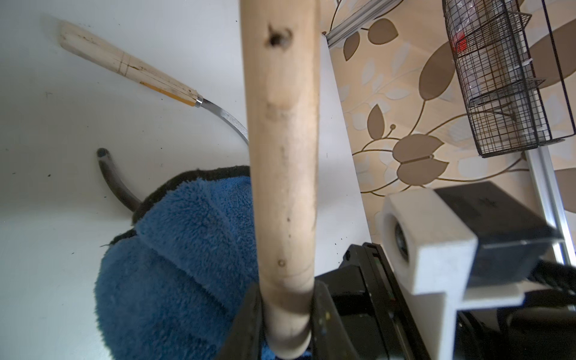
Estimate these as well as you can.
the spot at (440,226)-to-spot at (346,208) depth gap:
0.503 m.
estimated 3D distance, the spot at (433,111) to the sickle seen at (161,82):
0.690 m.
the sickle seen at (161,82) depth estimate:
0.247 m.
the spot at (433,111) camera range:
0.598 m.
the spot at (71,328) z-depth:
0.172 m.
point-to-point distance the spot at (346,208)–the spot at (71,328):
0.545 m.
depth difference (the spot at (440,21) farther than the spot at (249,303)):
0.492 m.
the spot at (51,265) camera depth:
0.170 m.
